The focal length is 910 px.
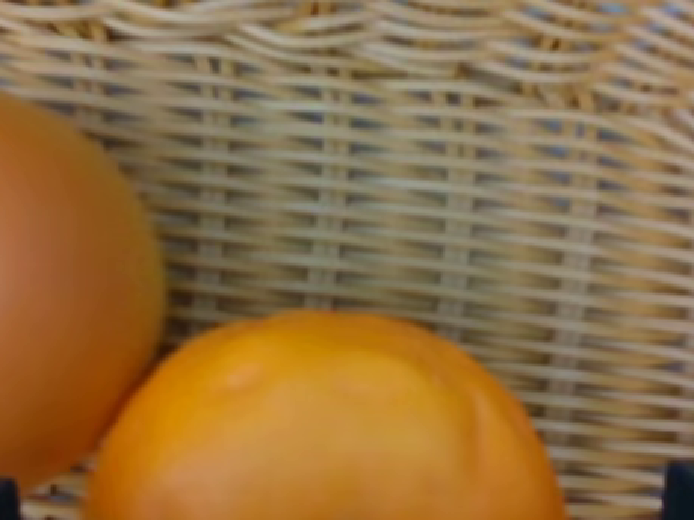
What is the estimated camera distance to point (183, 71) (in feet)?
0.594

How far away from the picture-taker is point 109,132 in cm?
18.0

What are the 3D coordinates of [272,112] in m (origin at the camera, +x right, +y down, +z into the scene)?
(-0.015, -0.030, 0.185)

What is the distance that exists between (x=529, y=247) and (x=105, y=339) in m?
0.094

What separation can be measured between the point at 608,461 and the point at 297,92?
100 mm

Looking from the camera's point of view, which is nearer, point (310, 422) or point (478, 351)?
point (310, 422)

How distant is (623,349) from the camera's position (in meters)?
0.195

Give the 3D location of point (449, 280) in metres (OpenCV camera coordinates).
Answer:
(0.021, 0.004, 0.189)

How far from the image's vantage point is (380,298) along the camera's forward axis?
0.188m

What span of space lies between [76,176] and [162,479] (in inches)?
1.92

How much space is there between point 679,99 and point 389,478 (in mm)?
111

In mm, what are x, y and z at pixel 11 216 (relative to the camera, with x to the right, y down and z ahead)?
(-48, -6, 131)

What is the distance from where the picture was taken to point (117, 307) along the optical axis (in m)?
0.142

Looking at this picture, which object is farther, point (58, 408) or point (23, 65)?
point (23, 65)

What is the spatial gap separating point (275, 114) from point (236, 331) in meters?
0.057

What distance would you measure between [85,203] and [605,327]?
0.112 m

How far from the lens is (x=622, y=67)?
191mm

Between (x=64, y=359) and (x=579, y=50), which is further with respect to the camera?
(x=579, y=50)

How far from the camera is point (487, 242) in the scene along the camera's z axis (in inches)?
7.49

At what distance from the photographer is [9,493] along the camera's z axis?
0.373ft

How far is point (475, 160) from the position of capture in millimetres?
191
